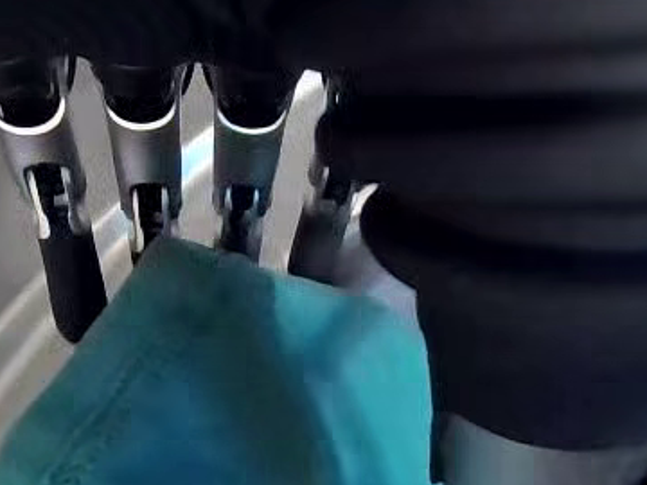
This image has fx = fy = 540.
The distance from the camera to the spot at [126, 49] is 7.3 centimeters.
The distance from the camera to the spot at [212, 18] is 6.7 centimeters.
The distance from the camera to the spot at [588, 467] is 7.5 centimeters.
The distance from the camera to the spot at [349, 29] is 5.5 centimeters.
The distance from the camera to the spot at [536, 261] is 6.0 centimeters.
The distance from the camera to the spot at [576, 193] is 5.3 centimeters.
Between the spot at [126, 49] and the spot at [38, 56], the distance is 1.9 centimeters.
